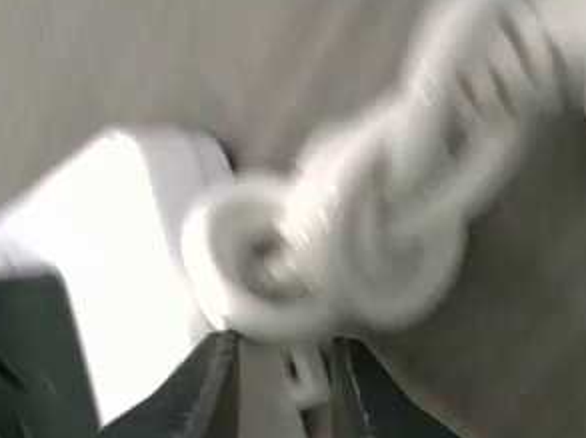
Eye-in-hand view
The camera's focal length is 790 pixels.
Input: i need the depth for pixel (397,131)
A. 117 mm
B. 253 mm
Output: A
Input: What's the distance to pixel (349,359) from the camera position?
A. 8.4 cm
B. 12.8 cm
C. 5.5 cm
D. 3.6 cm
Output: B
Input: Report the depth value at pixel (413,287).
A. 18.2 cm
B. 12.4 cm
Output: B
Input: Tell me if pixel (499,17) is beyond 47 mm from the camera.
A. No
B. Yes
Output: B
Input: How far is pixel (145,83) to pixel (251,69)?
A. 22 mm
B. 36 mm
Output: B
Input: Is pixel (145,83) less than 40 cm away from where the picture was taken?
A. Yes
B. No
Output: A
